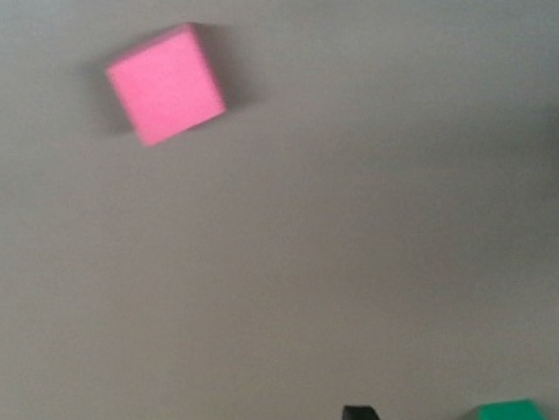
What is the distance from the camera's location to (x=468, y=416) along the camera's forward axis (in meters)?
0.61

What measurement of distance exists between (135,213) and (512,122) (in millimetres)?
307

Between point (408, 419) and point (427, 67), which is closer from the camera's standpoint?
point (427, 67)

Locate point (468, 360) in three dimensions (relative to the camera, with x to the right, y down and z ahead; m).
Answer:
(0.171, 0.138, 0.586)

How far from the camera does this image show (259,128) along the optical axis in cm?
48.0

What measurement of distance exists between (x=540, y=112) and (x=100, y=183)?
35.0cm

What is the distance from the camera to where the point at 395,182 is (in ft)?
1.67

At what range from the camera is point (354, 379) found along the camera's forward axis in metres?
0.58

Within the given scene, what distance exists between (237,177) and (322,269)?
0.11 m

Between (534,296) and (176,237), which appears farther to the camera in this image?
(534,296)

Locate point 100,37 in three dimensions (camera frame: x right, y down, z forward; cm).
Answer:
(-13.2, -12.8, 43.9)

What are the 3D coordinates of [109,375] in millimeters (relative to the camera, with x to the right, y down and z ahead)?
(-157, 153, 552)

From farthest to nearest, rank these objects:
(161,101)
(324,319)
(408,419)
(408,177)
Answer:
(408,419) → (324,319) → (408,177) → (161,101)

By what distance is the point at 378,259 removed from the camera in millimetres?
536

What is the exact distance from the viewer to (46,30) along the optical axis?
1.417ft

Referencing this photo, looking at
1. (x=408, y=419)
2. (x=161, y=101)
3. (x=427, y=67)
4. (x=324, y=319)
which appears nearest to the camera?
(x=161, y=101)

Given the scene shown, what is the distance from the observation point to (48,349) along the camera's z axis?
535 mm

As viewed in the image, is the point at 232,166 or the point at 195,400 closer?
the point at 232,166

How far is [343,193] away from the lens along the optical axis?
509 millimetres

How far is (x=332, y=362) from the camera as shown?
0.57 m

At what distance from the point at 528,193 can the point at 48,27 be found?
0.40 m

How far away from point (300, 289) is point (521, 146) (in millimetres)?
212

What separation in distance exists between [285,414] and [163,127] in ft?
1.05
